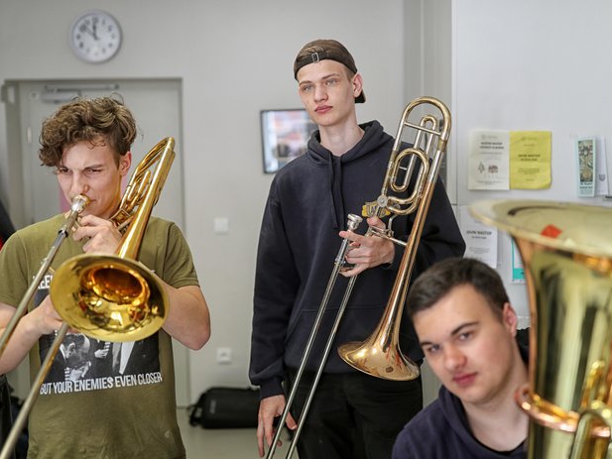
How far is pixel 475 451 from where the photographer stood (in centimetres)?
152

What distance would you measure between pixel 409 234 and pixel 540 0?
1.11 metres

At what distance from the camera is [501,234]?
2824 mm

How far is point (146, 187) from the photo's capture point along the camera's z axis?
5.85ft

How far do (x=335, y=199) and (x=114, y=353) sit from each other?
2.45 ft

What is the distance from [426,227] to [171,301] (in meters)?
0.80

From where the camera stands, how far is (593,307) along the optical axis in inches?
42.1

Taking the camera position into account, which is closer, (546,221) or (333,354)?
(546,221)

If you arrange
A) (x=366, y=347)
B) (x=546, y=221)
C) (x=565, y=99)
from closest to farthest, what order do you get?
(x=546, y=221) → (x=366, y=347) → (x=565, y=99)

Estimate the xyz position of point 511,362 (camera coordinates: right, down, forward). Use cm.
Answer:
(39, 25, 149)

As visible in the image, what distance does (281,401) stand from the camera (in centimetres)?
224

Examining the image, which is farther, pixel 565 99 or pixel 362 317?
pixel 565 99

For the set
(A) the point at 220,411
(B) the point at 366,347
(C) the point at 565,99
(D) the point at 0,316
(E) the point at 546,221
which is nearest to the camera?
(E) the point at 546,221

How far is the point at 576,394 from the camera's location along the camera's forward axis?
1113mm

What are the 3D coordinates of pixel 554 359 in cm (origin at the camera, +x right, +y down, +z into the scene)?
(36, 19, 114)

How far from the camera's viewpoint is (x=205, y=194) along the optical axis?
16.7 ft

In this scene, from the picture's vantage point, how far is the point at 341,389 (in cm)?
211

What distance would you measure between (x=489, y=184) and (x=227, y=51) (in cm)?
267

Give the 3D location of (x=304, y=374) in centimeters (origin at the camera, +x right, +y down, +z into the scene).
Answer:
(-1, 40, 217)

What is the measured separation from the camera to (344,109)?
7.14ft

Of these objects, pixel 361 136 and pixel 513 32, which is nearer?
pixel 361 136

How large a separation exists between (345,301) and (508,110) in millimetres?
1105

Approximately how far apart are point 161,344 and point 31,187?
148 inches
